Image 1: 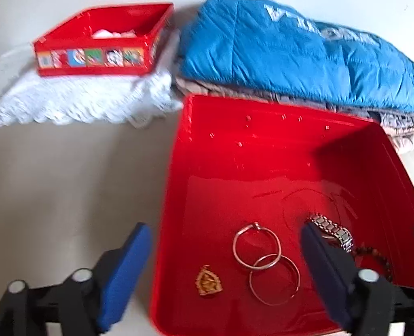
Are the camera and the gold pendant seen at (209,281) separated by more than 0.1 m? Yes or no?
Yes
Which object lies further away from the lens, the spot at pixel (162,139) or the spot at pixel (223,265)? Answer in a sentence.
Checking the spot at pixel (162,139) against the spot at pixel (223,265), the farther from the camera turns out to be the spot at pixel (162,139).
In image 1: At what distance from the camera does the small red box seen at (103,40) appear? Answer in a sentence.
The camera sees the small red box seen at (103,40) at a depth of 0.322 m.
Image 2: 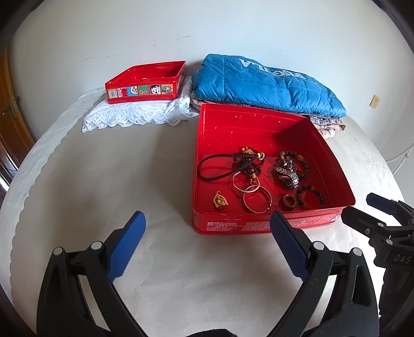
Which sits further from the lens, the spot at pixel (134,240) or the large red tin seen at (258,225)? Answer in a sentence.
Comparing how far the large red tin seen at (258,225) and the spot at pixel (134,240) are from the camera, the farther is the large red tin seen at (258,225).
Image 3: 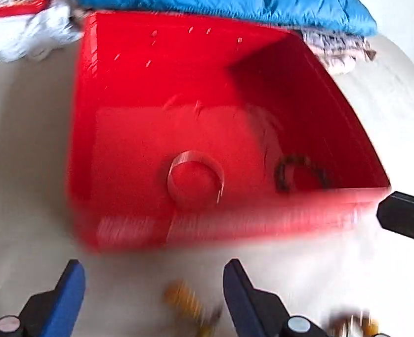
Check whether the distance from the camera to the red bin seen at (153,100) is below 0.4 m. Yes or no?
Yes
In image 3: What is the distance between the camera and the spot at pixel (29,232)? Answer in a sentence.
Along the camera's viewing axis, the spot at pixel (29,232) is 0.191 m out.
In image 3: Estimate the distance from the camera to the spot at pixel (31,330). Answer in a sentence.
The camera depth at the spot at pixel (31,330) is 0.063 m.
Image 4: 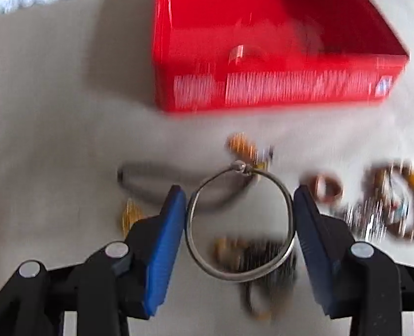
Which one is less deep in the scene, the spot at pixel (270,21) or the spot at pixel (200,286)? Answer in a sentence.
Of the spot at pixel (270,21) and the spot at pixel (200,286), the one in front from the camera's view is the spot at pixel (200,286).
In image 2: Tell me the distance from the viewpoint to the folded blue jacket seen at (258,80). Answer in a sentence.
The range from the camera to the folded blue jacket seen at (258,80) is 0.342 m.
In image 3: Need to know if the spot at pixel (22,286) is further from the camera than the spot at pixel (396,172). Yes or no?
No
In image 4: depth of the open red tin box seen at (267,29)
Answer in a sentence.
From the lens, the open red tin box seen at (267,29) is about 0.341 m away.
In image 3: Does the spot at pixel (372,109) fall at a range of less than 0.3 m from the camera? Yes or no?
No
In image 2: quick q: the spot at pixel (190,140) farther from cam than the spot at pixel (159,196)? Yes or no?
Yes
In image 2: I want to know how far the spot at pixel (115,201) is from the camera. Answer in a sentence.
The camera depth at the spot at pixel (115,201) is 0.219 m.
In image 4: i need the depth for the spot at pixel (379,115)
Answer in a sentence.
The spot at pixel (379,115) has a depth from the camera of 0.279 m.
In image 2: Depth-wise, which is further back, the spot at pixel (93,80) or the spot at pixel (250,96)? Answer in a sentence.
As for the spot at pixel (93,80) and the spot at pixel (250,96), the farther away is the spot at pixel (93,80).
